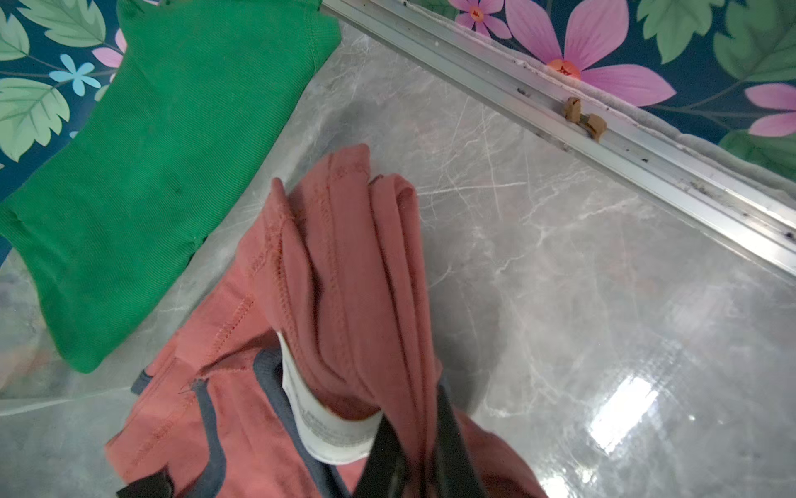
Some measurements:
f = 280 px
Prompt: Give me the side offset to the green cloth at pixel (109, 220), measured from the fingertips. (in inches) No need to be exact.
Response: 10 left

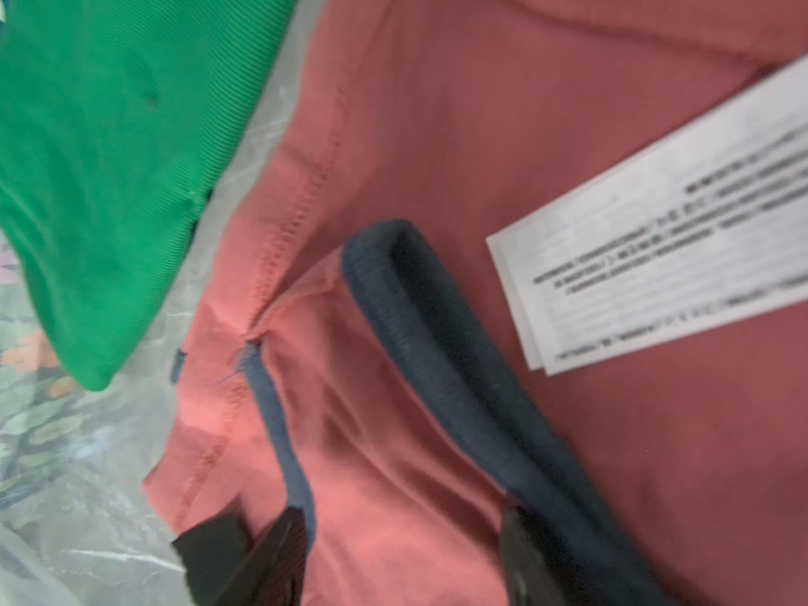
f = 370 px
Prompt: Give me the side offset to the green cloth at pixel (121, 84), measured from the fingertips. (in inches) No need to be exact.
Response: 5 left

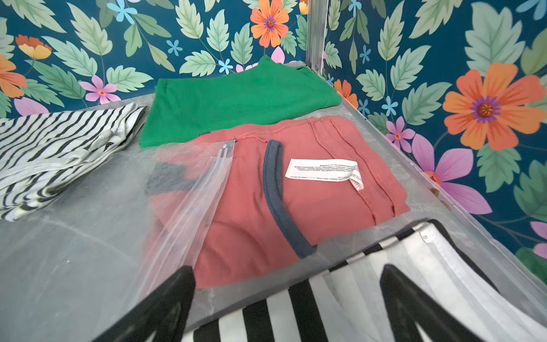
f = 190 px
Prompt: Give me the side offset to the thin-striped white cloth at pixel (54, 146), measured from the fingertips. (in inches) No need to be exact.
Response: 14 left

